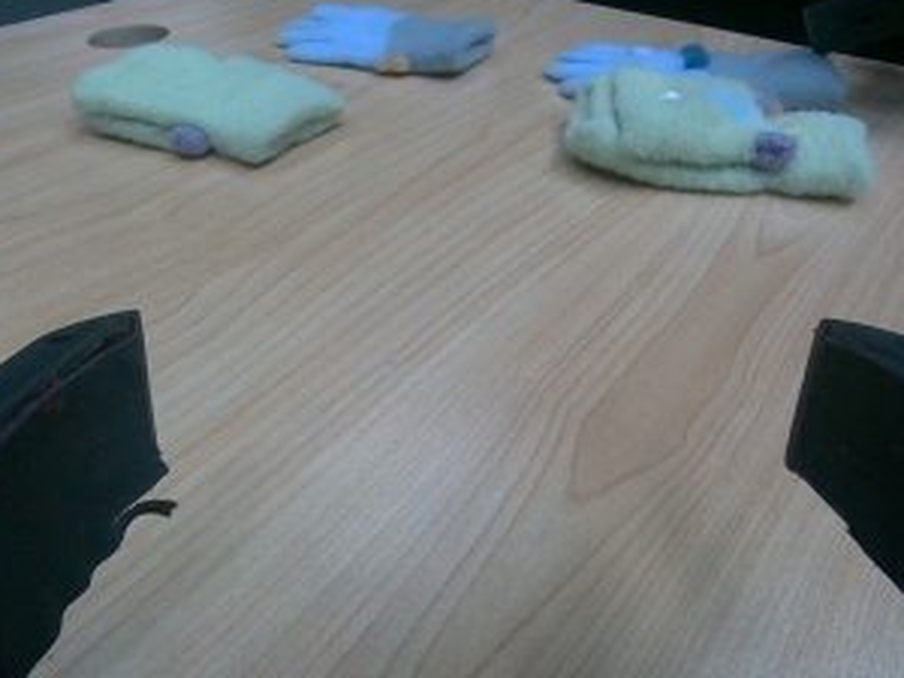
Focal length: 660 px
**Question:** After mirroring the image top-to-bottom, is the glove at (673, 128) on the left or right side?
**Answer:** right

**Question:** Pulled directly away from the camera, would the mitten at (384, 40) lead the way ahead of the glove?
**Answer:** yes

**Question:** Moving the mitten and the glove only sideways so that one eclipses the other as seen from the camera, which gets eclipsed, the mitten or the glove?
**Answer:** the mitten

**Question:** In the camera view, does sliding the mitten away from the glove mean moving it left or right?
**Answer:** left

